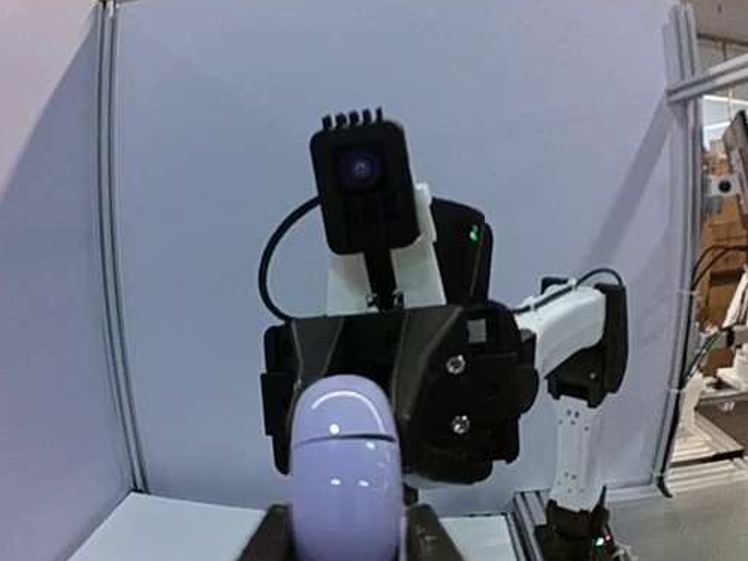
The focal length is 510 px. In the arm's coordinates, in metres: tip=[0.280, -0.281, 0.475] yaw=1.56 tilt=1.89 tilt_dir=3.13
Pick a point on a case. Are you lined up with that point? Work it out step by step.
Case: pixel (344, 495)
Spot straight below the gripper: (349, 528)
Gap right in the picture ~ -0.001 m
Gap up in the picture ~ -0.011 m, after correcting for the viewing angle (in raw pixels, the point is above the landing spot)
Picture right, in the arm's axes = (cos(yaw), sin(yaw)) = (cos(1.56), sin(1.56)) = (0.011, 1.000)
Picture up, in the arm's axes = (-sin(yaw), cos(yaw)) = (-1.000, 0.011)
Move = gap right * picture right + gap up * picture up = -0.001 * (0.011, 1.000) + (-0.011) * (-1.000, 0.011) = (0.011, -0.001) m
Target = tip + move = (0.280, -0.281) + (0.011, -0.001) = (0.291, -0.282) m
Distance to move = sqrt(0.011**2 + (-0.001)**2) = 0.011 m
Lined up (within 0.02 m)? 0.011 < 0.02, so yes
